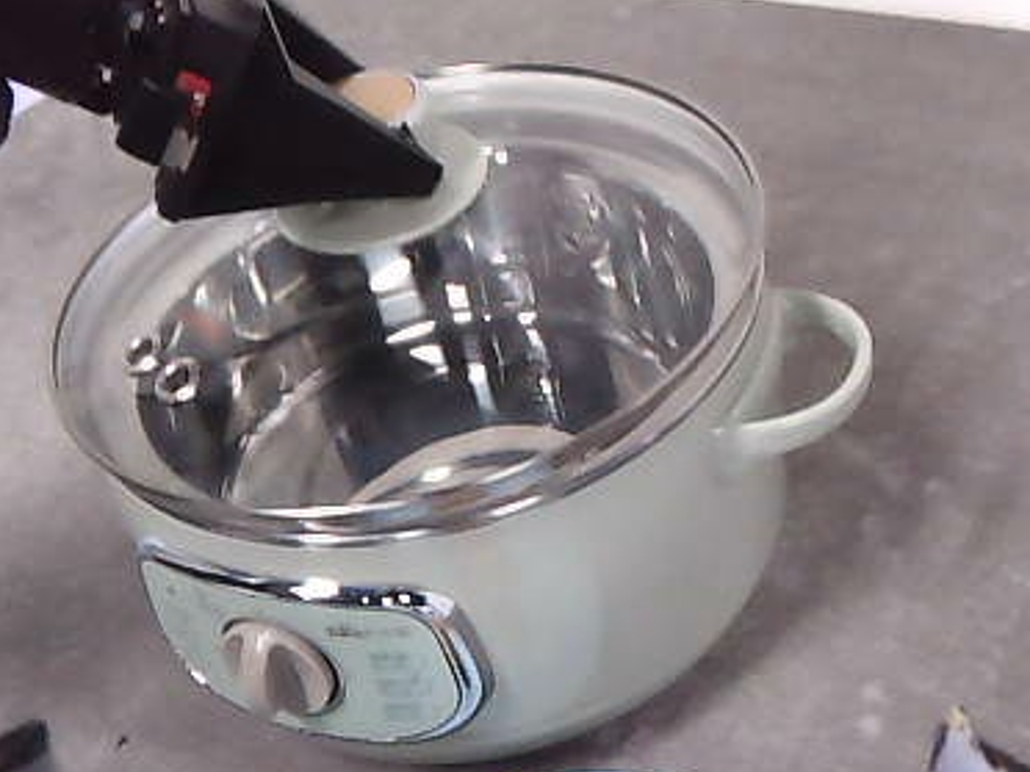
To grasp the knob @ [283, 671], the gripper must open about 32 mm.
